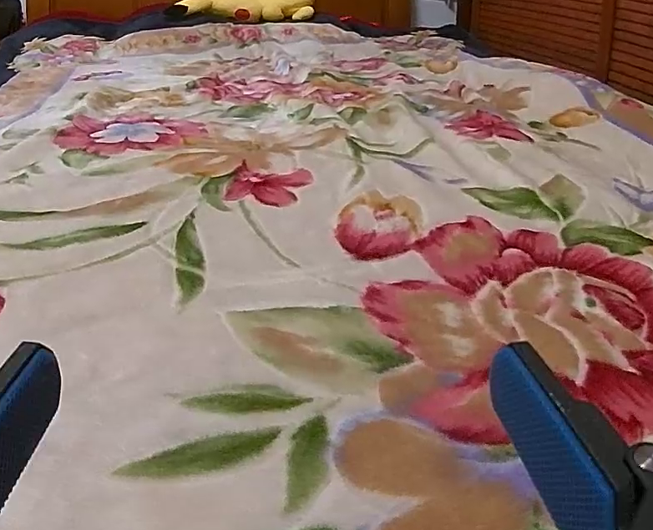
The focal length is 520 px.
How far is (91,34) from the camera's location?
1339mm

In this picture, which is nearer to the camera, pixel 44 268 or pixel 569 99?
pixel 44 268

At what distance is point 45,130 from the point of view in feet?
1.965

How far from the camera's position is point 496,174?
0.557m

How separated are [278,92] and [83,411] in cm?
73.1

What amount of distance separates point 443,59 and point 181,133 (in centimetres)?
80.2

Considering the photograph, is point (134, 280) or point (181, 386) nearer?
point (181, 386)

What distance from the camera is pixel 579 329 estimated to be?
33.8 centimetres

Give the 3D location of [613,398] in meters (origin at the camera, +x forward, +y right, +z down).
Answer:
(0.277, 0.177, 0.086)

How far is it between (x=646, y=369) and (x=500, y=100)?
652mm

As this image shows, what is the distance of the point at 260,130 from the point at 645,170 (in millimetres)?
521

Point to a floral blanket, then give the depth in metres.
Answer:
(254, 247), 0.407 metres

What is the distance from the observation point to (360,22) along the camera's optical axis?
1.660 meters

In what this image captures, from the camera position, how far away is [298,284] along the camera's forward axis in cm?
37.1

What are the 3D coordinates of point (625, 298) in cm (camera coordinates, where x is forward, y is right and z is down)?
(36.7, 24.1, 3.2)

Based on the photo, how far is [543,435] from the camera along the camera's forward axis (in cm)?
9.1

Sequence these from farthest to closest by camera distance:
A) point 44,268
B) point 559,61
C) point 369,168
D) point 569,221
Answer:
point 559,61, point 369,168, point 569,221, point 44,268

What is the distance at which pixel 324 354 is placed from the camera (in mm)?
311
